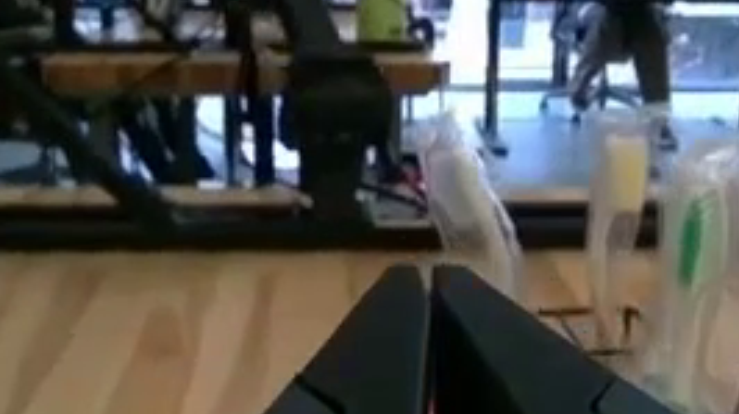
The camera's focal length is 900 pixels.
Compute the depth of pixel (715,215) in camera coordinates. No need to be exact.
27 cm.

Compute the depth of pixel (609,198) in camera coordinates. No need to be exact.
33 cm.

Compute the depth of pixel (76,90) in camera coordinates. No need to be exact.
171 cm.

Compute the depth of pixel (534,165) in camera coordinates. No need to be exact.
351 cm.

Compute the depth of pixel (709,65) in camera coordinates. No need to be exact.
446 cm.

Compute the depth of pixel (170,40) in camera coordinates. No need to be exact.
185 cm.

